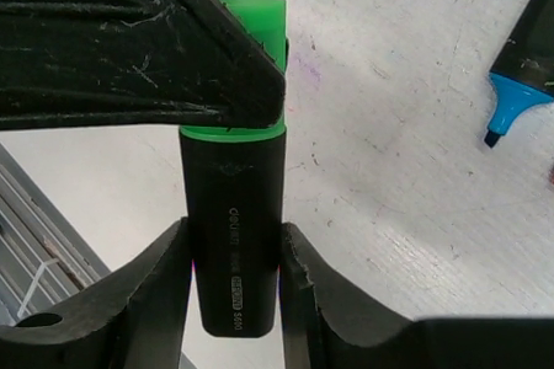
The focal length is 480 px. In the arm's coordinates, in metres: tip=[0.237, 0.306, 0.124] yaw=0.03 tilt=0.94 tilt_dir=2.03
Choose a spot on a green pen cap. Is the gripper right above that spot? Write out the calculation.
Green pen cap: at (260, 12)
Going straight down, the gripper lands at: (236, 234)
Gap right in the picture ≈ 0.026 m
Gap up in the picture ≈ 0.056 m
Picture right, in the arm's axes = (cos(yaw), sin(yaw)) = (cos(0.03), sin(0.03)) = (1.000, 0.030)
Picture up, in the arm's axes = (-sin(yaw), cos(yaw)) = (-0.030, 1.000)
Move = gap right · picture right + gap up · picture up = 0.026 · (1.000, 0.030) + 0.056 · (-0.030, 1.000) = (0.024, 0.057) m
Target = tip + move = (0.237, 0.306) + (0.024, 0.057) = (0.261, 0.363) m
Distance to move = √(0.024² + 0.057²) = 0.062 m
Lined up (within 0.02 m)? 0.062 ≥ 0.02, so no
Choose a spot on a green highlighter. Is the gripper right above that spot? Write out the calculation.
Green highlighter: at (233, 166)
Going straight down, the gripper lands at: (236, 234)
Gap right in the picture ≈ 0.012 m
Gap up in the picture ≈ 0.022 m
Picture right, in the arm's axes = (cos(yaw), sin(yaw)) = (cos(0.03), sin(0.03)) = (1.000, 0.030)
Picture up, in the arm's axes = (-sin(yaw), cos(yaw)) = (-0.030, 1.000)
Move = gap right · picture right + gap up · picture up = 0.012 · (1.000, 0.030) + 0.022 · (-0.030, 1.000) = (0.011, 0.022) m
Target = tip + move = (0.237, 0.306) + (0.011, 0.022) = (0.248, 0.328) m
Distance to move = √(0.011² + 0.022²) = 0.025 m
Lined up (within 0.02 m)? 0.025 ≥ 0.02, so no
